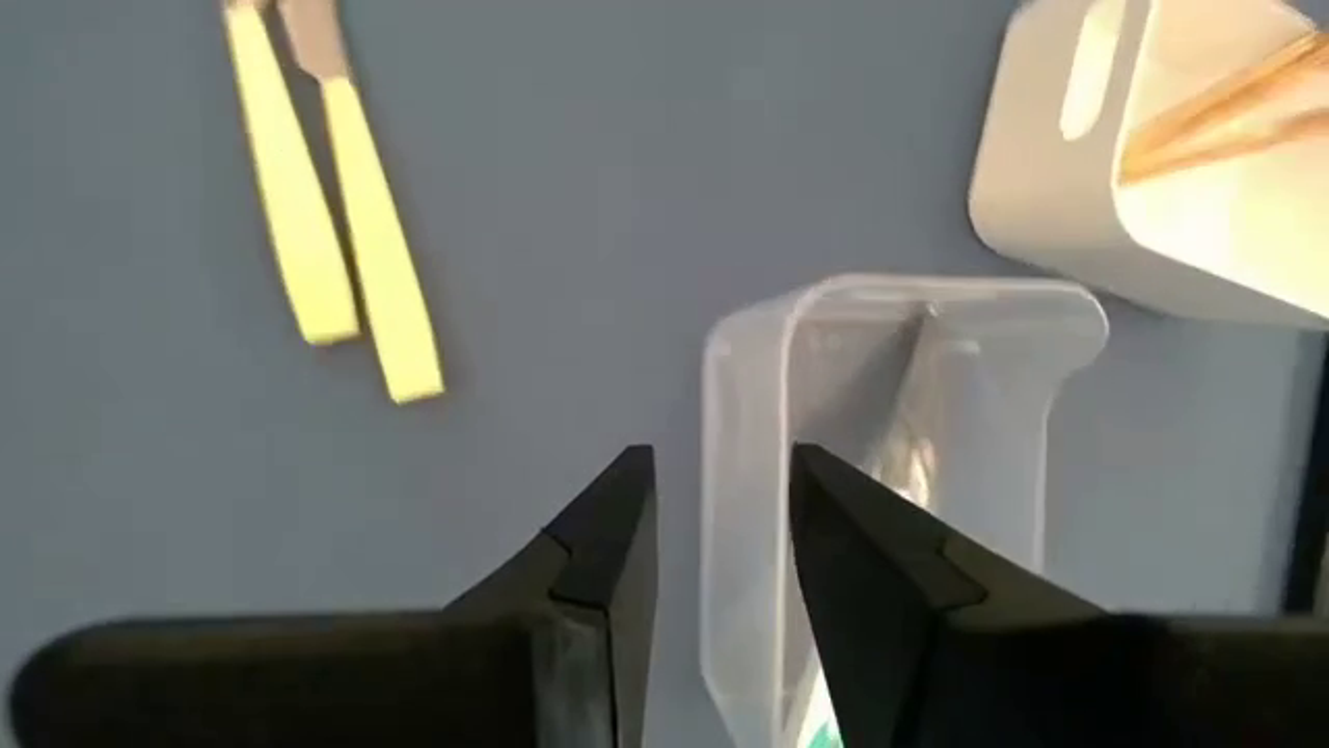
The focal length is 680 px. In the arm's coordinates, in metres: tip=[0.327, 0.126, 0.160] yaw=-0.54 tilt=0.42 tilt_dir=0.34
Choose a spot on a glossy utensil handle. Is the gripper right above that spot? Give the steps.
Glossy utensil handle: pixel (306, 248)
Where the gripper would land: (575, 402)
Error right in the image: about -0.093 m
Error up in the image: about 0.055 m
Image right, in the arm's axes = (cos(yaw), sin(yaw)) = (cos(-0.54), sin(-0.54)) = (0.858, -0.514)
Image up, in the arm's axes = (-sin(yaw), cos(yaw)) = (0.514, 0.858)
Move = error right * image right + error up * image up = -0.093 * (0.858, -0.514) + 0.055 * (0.514, 0.858) = (-0.052, 0.095) m
Goal = tip + move = (0.327, 0.126) + (-0.052, 0.095) = (0.275, 0.221) m
Distance to move = sqrt((-0.052)^2 + 0.095^2) = 0.108 m
Lined up (within 0.02 m)? 0.108 >= 0.02, so no
